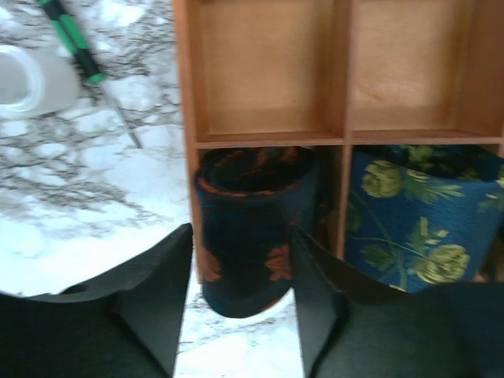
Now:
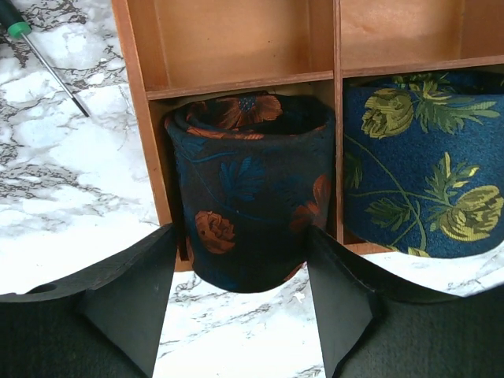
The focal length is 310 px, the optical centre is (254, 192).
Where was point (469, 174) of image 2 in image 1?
[439, 235]
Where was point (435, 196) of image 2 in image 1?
[412, 248]
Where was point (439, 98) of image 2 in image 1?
[420, 177]
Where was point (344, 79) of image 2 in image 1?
[352, 145]
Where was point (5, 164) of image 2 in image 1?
[67, 179]
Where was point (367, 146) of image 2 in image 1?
[365, 200]
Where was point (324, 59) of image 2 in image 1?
[337, 125]
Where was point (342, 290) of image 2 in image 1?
on the gripper
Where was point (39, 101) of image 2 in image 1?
[103, 132]
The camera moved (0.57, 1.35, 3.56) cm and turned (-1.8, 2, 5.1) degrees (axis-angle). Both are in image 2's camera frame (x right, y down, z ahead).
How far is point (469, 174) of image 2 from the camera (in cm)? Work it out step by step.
Match in image 1: (439, 235)
Lens distortion: small
Corrected for the turn = (439, 235) rotated by (1.8, -2, -5.1) degrees = (427, 209)
Shift in x = 427 - 469 = -42 px
Pixels from centre = 427 - 254 = 173 px
Depth = (focal length · move right - pixels from centre · move ahead) / shift = (310 · 0.57 - 173 · 3.56) / (-42) = (176.7 - 615.88) / (-42) = -439.18 / (-42) = 10.5 cm
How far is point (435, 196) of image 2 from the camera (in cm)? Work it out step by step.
Match in image 1: (412, 248)
Lens distortion: small
Corrected for the turn = (412, 248) rotated by (1.8, -2, -5.1) degrees = (402, 224)
Shift in x = 402 - 435 = -33 px
Pixels from centre = 402 - 254 = 148 px
Depth = (focal length · move right - pixels from centre · move ahead) / shift = (310 · 0.57 - 148 · 3.56) / (-33) = (176.7 - 526.88) / (-33) = -350.18 / (-33) = 10.6 cm
